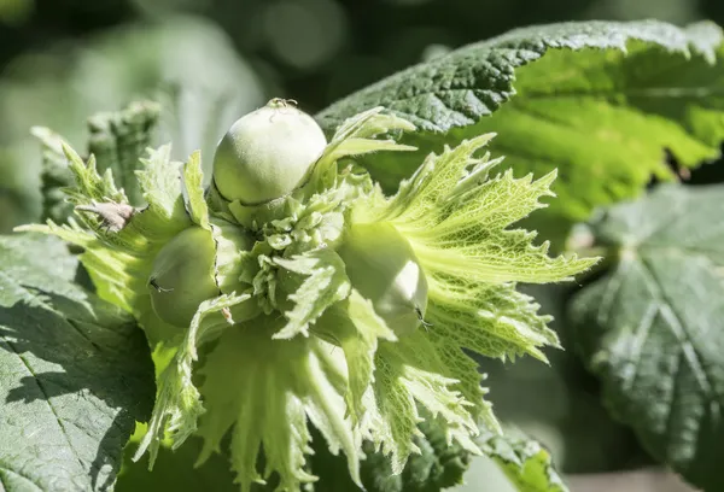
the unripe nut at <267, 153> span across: 1.7 centimetres
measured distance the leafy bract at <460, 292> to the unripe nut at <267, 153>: 3.5 centimetres
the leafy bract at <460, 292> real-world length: 5.0 centimetres
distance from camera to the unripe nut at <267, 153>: 21.6 centimetres
